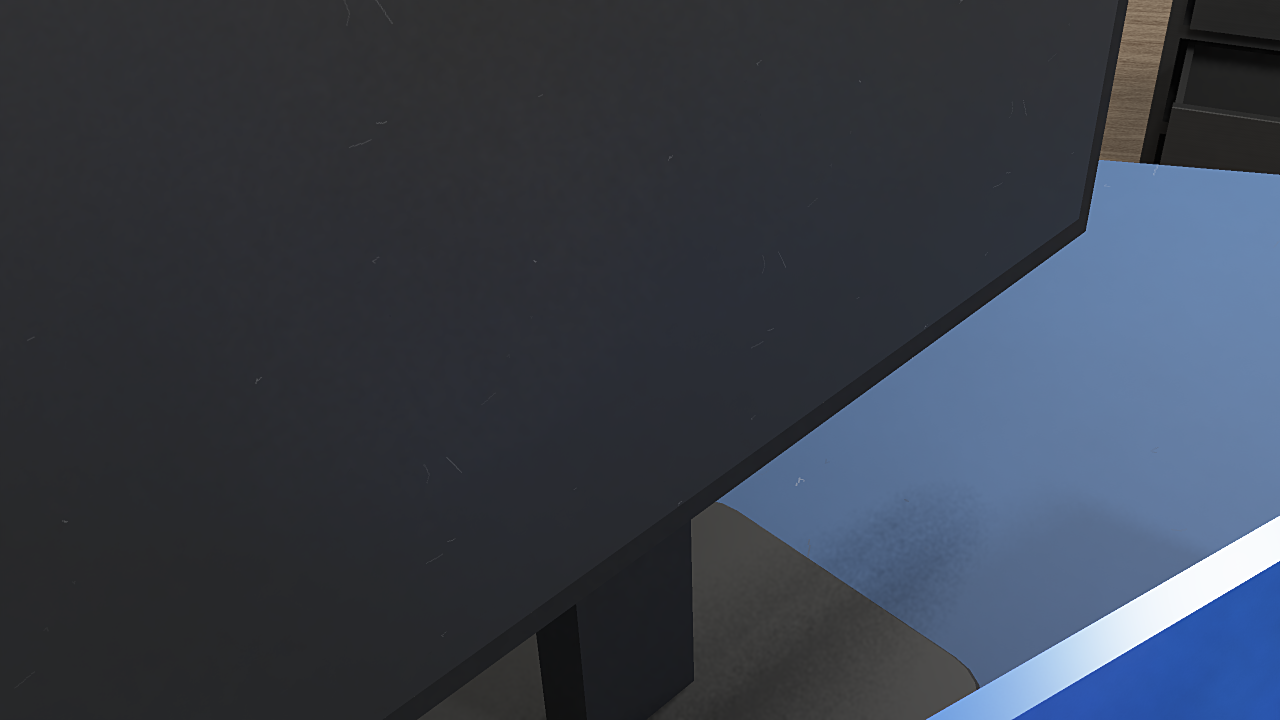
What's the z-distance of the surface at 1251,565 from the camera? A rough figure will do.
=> approx. 47 centimeters
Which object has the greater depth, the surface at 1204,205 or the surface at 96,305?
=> the surface at 1204,205
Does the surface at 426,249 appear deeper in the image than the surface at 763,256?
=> no
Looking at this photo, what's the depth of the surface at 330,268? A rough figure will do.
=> approx. 34 centimeters
